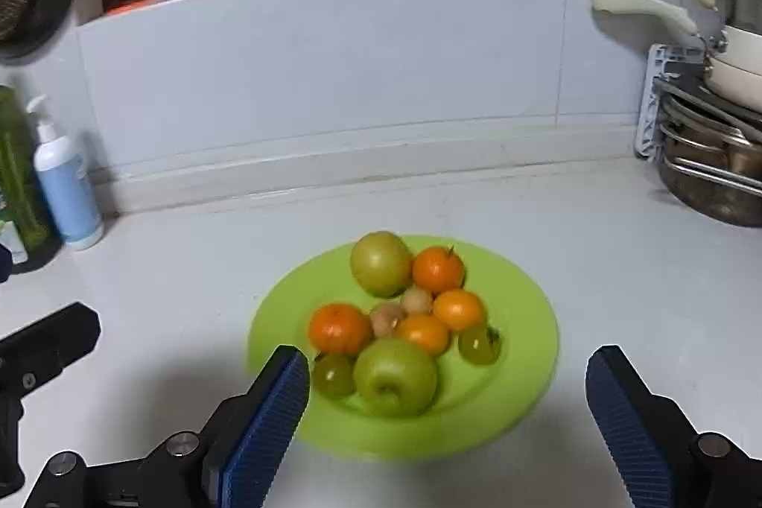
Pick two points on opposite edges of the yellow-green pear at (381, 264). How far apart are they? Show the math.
Real size ≈ 4.9 cm
Endpoints: (349, 264), (412, 264)
Apparent size = 412 − 349 = 63 px
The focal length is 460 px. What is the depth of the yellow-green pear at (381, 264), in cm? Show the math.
Distance from the camera = focal length × real size / apparent size = 460 × 4.9 / 63 = 35.8 cm
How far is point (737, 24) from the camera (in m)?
0.410
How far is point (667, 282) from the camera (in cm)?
38.3
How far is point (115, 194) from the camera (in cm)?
47.3
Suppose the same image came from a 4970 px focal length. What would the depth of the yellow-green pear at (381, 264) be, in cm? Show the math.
Distance from the camera = focal length × real size / apparent size = 4970 × 4.9 / 63 = 386.6 cm
